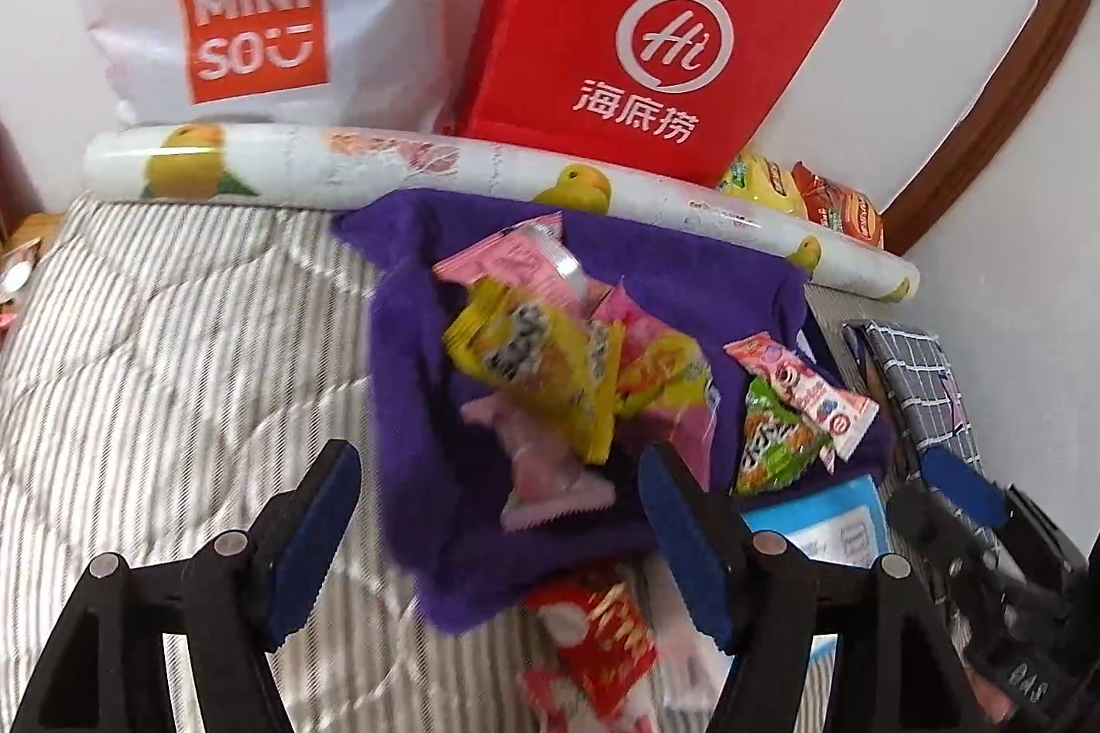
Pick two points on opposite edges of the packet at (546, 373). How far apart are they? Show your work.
Actual size ~ 8.2 cm
Opposite edges: (444, 337), (614, 397)
Size in the image = sqrt((614 - 444)**2 + (397 - 337)**2) = 180 px
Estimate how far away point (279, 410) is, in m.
0.21
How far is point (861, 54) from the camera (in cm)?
35.3
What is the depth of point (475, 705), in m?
0.16
